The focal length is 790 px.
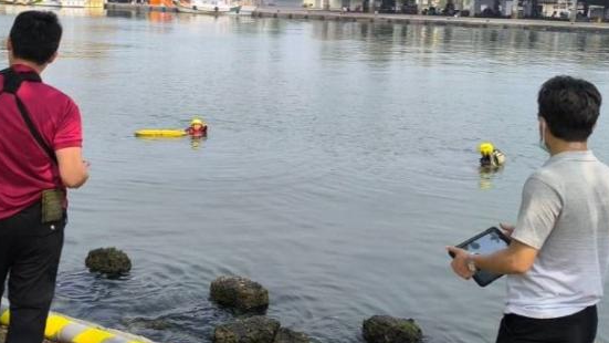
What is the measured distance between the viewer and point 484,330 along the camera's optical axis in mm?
8190

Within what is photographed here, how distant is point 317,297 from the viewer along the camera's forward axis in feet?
29.2

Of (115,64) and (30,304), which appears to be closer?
(30,304)

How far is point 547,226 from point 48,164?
7.63 ft

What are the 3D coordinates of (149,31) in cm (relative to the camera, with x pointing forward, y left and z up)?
(6440, 1271, 1147)

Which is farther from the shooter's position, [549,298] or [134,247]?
[134,247]

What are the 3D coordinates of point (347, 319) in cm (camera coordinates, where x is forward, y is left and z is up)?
(833, -45, -156)

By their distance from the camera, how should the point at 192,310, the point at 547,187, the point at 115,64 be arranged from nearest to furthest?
the point at 547,187, the point at 192,310, the point at 115,64

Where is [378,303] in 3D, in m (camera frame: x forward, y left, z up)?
(8.83, -0.83, -1.48)

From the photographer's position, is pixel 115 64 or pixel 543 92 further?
pixel 115 64

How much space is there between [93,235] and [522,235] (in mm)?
8563

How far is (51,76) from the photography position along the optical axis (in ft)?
95.1

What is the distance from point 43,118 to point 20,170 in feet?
0.95

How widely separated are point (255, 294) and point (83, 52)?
116 feet

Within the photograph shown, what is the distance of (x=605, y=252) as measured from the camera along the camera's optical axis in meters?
3.36

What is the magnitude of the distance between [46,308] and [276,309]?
465 centimetres

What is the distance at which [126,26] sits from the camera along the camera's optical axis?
238ft

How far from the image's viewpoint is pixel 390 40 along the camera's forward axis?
60.5 m

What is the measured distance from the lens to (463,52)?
50.0 meters

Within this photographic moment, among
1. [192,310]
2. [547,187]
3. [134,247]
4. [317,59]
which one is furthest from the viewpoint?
[317,59]

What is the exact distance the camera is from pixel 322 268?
389 inches

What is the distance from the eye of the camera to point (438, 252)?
1077 centimetres

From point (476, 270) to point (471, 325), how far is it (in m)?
5.03
